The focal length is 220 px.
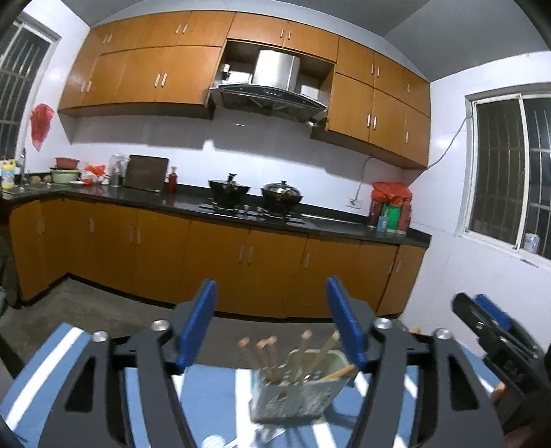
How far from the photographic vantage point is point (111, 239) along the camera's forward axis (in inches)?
48.31

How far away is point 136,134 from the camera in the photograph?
161.9 centimetres

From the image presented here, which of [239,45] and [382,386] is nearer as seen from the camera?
[382,386]

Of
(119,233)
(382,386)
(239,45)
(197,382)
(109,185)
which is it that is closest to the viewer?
(382,386)

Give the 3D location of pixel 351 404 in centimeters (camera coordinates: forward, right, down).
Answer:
(31.4, 15.5, 36.4)

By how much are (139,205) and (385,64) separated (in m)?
2.353

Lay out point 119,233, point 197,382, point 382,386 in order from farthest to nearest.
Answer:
point 119,233 > point 197,382 > point 382,386

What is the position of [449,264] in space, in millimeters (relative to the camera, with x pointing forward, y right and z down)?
(1360, 1414, 324)

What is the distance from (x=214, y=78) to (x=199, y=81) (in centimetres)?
11.7

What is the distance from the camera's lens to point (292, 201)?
1.598 m

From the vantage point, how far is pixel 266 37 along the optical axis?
1.292 m

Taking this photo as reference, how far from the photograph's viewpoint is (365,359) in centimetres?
6.7

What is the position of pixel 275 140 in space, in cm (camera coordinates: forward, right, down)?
(184.2, 0.5, -73.5)

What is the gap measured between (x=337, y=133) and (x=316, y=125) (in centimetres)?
25.9

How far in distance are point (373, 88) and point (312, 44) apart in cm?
64.0

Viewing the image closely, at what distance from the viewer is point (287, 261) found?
57.31 inches

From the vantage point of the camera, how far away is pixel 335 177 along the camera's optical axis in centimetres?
198.6

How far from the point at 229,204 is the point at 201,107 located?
2.552 feet

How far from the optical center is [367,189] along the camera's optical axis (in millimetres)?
2059

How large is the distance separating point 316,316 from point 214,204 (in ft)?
3.772

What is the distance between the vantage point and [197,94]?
4.340 ft

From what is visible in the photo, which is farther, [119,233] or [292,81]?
[292,81]

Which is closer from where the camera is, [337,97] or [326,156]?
[337,97]
